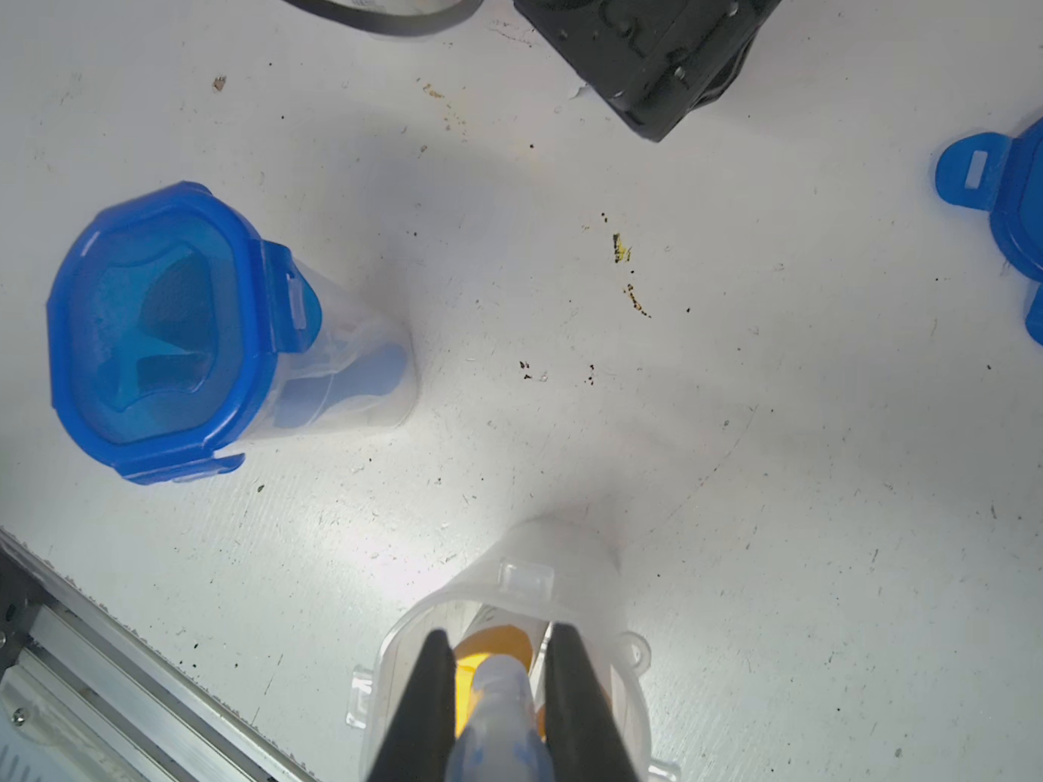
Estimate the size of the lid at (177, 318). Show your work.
True size ≈ 8.2 cm
Opposite edges: (95, 458), (239, 214)
Size in pixels = √((239 - 95)² + (458 - 214)²) = 283 px
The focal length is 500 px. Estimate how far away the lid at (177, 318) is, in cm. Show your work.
Distance from the camera = focal length × true size / size in pixels = 500 × 8.2 / 283 = 14.5 cm
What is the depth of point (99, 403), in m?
0.157
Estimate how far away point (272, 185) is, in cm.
32.3
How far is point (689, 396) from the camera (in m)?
0.257
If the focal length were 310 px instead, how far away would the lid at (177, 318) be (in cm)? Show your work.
Distance from the camera = focal length × true size / size in pixels = 310 × 8.2 / 283 = 9.0 cm
